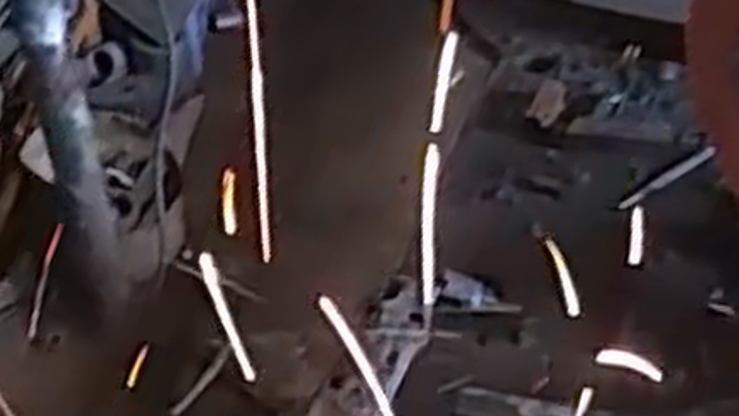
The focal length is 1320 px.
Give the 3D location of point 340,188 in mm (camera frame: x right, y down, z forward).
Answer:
(-38, -26, 1746)

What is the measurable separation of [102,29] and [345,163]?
362mm

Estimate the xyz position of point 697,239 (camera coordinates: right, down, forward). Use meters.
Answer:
(0.116, 0.011, 0.472)

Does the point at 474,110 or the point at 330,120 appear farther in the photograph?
the point at 330,120

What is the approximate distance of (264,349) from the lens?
4.748 ft

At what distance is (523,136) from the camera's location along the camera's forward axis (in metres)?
0.524

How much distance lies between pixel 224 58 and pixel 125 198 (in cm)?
47.5

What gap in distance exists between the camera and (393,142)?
168.9 cm

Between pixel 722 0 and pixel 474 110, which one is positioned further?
pixel 474 110

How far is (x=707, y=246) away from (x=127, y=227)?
1051 mm

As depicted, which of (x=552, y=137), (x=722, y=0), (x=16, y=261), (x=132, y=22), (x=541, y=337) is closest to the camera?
(x=722, y=0)

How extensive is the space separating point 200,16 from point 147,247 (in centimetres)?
45.5

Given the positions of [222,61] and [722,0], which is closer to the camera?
[722,0]

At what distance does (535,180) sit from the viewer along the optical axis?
1.651 feet

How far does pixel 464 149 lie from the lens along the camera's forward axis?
20.33 inches

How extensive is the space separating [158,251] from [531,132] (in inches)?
38.34

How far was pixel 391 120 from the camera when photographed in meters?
1.676

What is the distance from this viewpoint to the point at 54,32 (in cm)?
117.2

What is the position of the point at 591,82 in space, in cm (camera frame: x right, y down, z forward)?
(9.4, -5.4, 56.1)

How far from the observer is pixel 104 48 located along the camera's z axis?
1663 mm

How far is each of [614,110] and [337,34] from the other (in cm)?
110.5

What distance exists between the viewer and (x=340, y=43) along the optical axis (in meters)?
1.636

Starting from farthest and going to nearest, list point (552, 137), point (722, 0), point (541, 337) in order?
point (552, 137) → point (541, 337) → point (722, 0)
